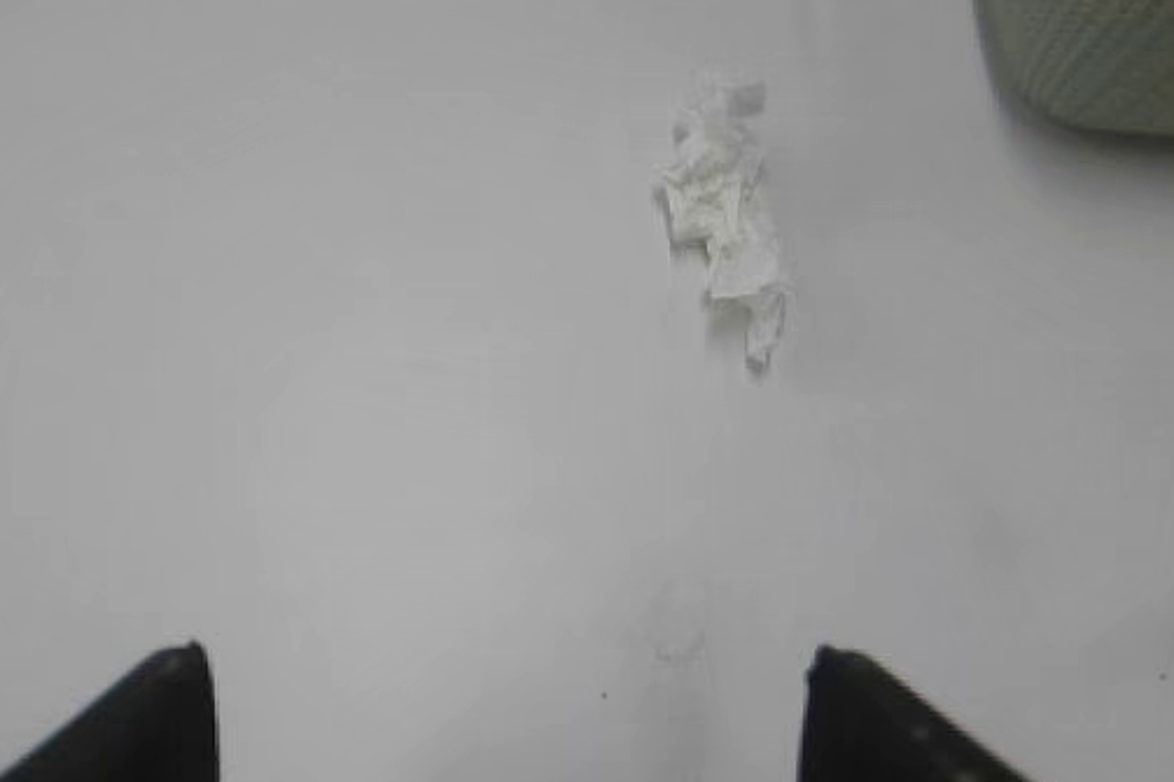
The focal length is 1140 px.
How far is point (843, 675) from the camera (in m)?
0.109
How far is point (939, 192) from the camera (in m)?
0.406
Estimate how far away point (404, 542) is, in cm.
37.4
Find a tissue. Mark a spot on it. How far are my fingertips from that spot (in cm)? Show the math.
Where the fingertips would meet: at (508, 738), depth ≈ 12.0 cm
Tissue: at (710, 187), depth ≈ 38.2 cm
Ahead = object depth - fingertip depth = 38.2 - 12.0 = 26.2 cm
Right of the fingertips ≈ 7.2 cm
Down from the fingertips ≈ -11.3 cm
Total distance = sqrt(ahead^2 + right^2 + down^2) = sqrt(26.2^2 + 7.2^2 + (-11.3)^2) = 29.4 cm
